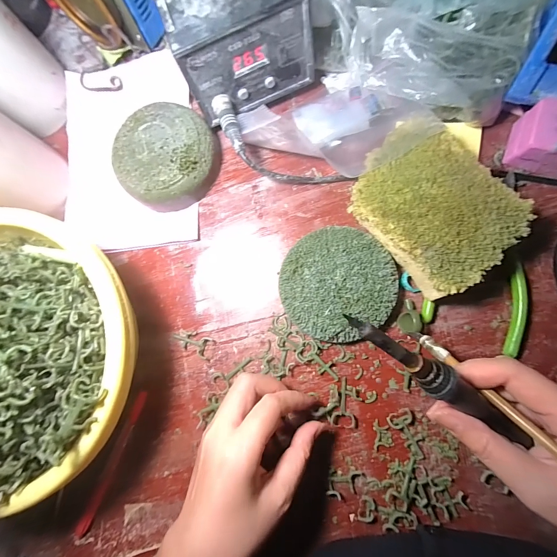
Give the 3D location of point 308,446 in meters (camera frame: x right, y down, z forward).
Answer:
(0.023, 0.131, 0.219)

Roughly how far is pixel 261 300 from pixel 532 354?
0.245 m

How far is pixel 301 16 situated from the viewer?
224 millimetres

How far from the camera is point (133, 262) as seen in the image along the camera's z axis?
0.992 feet

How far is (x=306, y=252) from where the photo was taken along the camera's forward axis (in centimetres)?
25.9

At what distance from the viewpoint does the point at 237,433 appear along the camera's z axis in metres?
0.198

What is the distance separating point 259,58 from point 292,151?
0.082 metres

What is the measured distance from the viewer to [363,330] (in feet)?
0.513

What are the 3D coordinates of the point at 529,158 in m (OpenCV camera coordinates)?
(0.216, -0.103, 0.243)

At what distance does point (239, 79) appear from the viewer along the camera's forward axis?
257 millimetres

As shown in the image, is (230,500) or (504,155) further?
(504,155)

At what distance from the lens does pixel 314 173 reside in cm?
28.9

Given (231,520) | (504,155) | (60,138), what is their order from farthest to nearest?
(60,138)
(504,155)
(231,520)

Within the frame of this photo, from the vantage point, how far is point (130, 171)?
0.903 ft

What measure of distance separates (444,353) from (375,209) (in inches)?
4.92

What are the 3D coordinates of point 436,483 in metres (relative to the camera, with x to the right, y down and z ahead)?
(0.135, 0.176, 0.242)

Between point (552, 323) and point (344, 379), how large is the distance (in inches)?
7.38

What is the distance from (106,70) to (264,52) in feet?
0.680

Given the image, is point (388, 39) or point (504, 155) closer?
point (388, 39)

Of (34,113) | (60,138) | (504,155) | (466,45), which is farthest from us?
(60,138)

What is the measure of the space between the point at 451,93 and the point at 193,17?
220 mm

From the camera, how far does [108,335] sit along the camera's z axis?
0.688ft

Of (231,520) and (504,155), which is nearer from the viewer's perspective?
(231,520)
